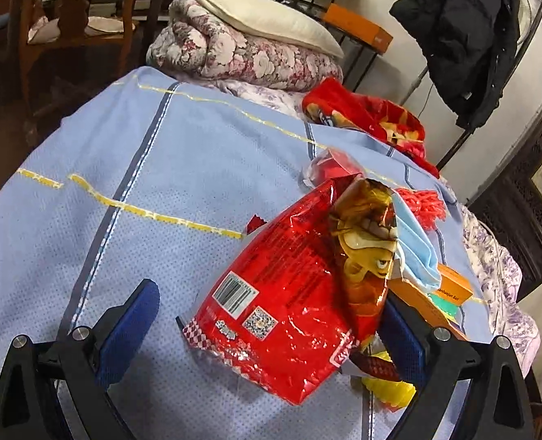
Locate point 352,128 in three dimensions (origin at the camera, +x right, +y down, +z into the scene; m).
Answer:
(0.233, -0.258, 0.653)

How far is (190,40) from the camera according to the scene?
61.4 cm

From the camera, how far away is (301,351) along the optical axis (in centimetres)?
8.0

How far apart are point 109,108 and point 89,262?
154 mm

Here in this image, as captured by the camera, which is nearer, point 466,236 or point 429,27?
point 429,27

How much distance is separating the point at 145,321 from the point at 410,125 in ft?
3.242

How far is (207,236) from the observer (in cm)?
14.7

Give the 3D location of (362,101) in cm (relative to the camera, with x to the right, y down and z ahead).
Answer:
(36.3, -46.0, 86.0)

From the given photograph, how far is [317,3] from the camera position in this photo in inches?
48.92

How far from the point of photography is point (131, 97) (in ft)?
0.655

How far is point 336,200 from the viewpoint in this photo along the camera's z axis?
104mm

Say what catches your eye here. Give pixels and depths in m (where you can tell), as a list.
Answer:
- red snack bag (282,308): 0.086 m
- blue bedcover (36,235)

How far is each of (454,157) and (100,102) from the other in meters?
1.525

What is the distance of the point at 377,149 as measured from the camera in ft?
1.216

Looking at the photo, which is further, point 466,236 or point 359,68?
point 359,68

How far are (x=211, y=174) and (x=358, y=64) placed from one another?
5.136 feet

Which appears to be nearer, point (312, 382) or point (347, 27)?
point (312, 382)

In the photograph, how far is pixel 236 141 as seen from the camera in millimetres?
214
